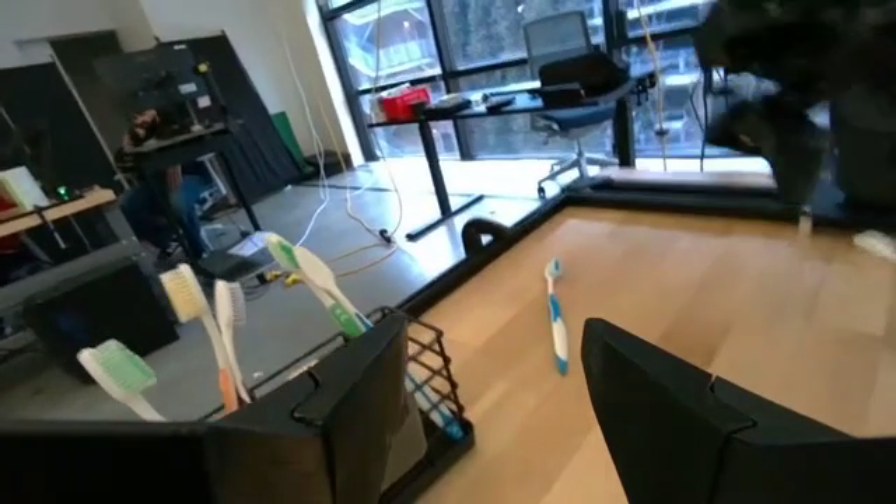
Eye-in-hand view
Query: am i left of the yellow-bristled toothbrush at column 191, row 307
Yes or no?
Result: No.
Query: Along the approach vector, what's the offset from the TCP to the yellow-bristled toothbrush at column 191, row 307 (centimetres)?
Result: Roughly 13.5 centimeters.
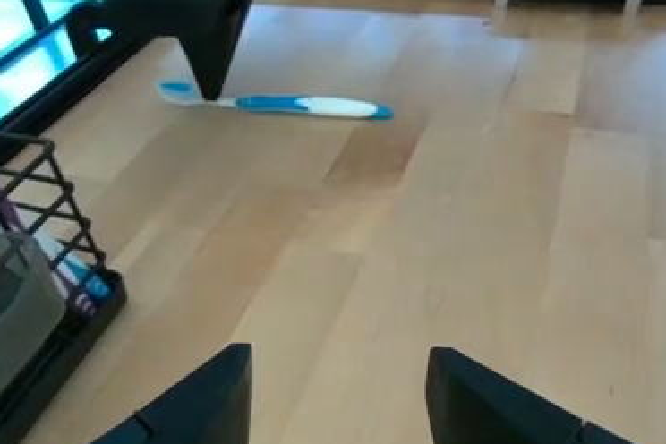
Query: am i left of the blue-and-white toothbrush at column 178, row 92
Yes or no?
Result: No.
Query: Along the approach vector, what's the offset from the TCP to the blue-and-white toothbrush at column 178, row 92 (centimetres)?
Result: Roughly 41.1 centimeters.
